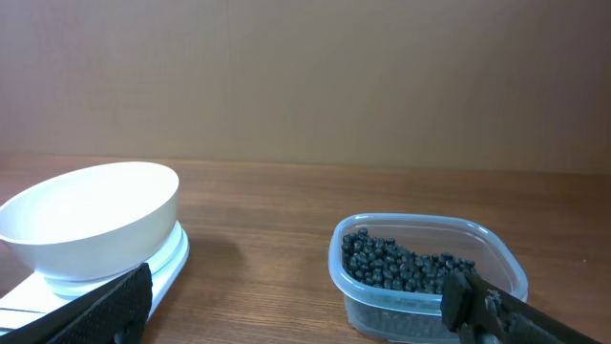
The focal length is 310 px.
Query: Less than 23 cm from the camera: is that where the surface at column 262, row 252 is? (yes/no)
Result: no
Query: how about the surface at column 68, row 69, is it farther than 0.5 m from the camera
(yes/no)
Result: yes
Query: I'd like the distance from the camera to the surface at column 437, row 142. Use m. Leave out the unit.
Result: 0.59
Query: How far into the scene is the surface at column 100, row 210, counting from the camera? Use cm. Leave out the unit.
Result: 38
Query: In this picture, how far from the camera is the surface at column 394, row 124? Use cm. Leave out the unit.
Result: 58
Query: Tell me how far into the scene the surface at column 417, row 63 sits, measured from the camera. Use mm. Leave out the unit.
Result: 530
